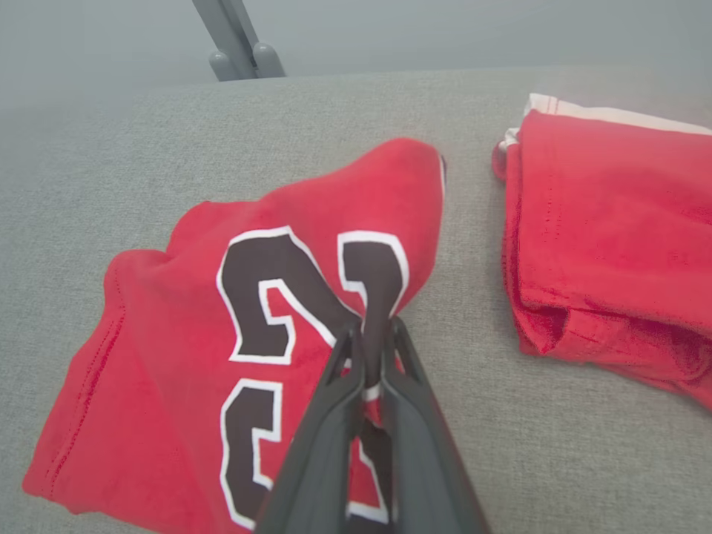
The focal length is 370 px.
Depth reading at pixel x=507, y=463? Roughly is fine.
Approximately 159 millimetres
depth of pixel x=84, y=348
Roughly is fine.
Approximately 201 millimetres
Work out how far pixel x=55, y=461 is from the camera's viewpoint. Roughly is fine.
Approximately 178 millimetres
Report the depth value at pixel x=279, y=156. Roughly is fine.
Approximately 278 millimetres
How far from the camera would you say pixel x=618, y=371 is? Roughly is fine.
Approximately 162 millimetres
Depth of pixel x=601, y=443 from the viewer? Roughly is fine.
Approximately 155 millimetres
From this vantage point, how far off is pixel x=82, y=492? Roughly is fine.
Approximately 171 millimetres
